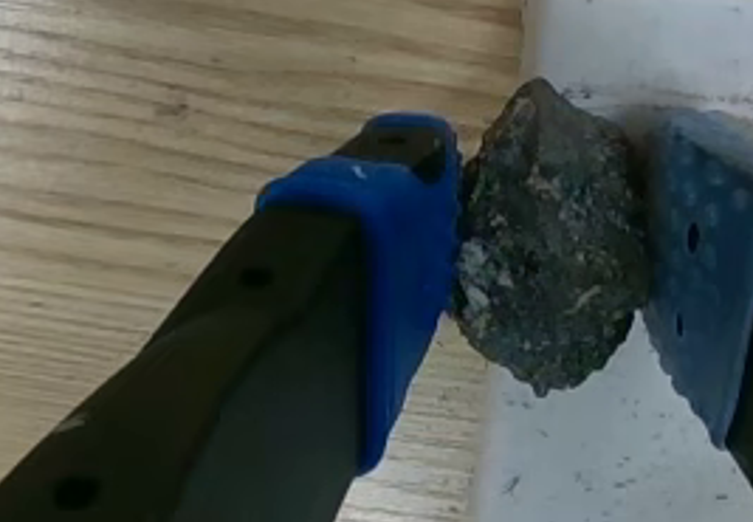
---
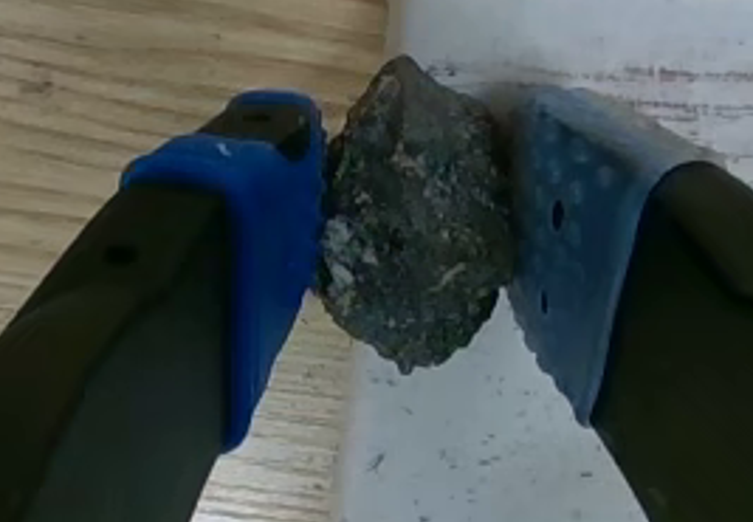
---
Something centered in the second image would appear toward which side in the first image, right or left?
right
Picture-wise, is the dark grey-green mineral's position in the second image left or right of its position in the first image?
left
